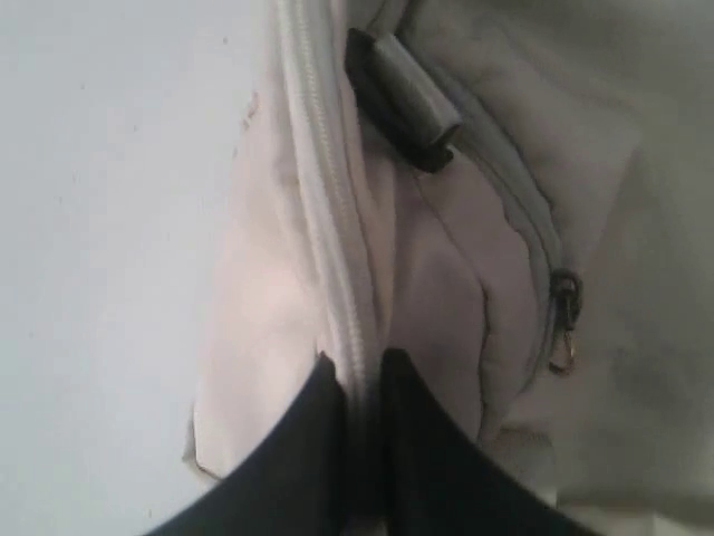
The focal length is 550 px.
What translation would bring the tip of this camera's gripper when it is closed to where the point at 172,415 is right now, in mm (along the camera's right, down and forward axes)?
(-109, 69, 204)

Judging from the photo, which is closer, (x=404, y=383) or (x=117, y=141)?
(x=404, y=383)

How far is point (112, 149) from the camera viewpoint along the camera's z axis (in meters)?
0.360

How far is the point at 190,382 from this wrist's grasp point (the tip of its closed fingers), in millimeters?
237

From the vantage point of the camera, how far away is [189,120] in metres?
0.366

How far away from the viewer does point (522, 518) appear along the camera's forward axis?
0.202ft

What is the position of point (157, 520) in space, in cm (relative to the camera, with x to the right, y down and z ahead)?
(-11.1, 15.6, 31.1)

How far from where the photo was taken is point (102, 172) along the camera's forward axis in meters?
0.357

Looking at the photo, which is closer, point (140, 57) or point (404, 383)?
point (404, 383)

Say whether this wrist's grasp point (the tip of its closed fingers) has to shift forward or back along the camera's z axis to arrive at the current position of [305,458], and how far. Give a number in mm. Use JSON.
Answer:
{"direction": "back", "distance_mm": 43}

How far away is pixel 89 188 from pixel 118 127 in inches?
1.73

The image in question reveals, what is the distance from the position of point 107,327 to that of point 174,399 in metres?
0.060

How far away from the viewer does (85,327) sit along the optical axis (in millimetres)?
334

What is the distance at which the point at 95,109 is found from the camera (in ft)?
1.200

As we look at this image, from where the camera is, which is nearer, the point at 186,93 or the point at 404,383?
the point at 404,383

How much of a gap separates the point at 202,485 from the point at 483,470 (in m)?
0.280

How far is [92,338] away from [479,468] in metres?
0.314

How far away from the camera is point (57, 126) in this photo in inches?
14.29

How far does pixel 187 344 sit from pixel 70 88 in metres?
0.189

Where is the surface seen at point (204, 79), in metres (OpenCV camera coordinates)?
(-0.101, -0.109, 0.371)

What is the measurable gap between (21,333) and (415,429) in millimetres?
327

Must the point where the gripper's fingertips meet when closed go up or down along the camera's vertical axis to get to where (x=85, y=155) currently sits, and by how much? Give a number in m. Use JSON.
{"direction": "up", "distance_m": 0.088}

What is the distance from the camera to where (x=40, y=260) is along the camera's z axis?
1.127 ft

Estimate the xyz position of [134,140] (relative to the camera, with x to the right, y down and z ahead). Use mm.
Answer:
(-145, -67, 362)

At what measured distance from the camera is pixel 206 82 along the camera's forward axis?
37.1cm
